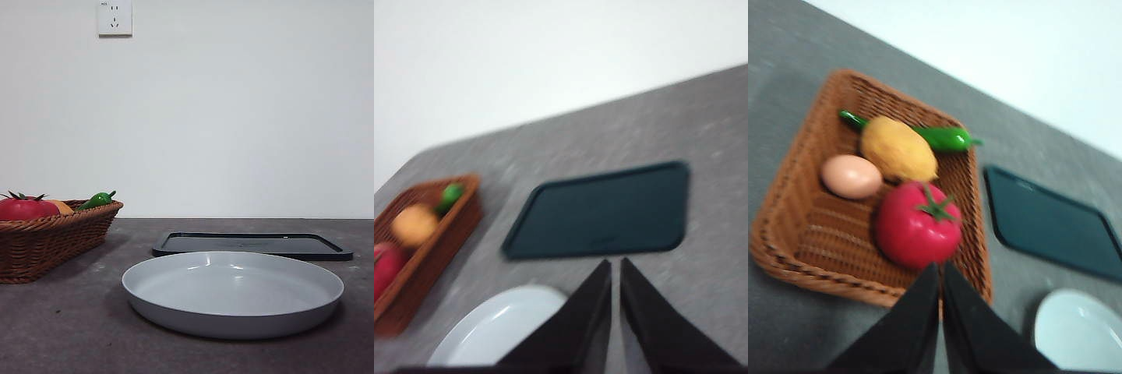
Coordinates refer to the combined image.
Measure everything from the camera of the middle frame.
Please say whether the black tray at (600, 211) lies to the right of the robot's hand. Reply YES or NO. NO
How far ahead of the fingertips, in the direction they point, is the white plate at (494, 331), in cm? 20.8 cm
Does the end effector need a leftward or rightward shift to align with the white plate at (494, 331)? left
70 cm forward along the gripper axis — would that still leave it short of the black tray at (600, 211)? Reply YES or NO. NO
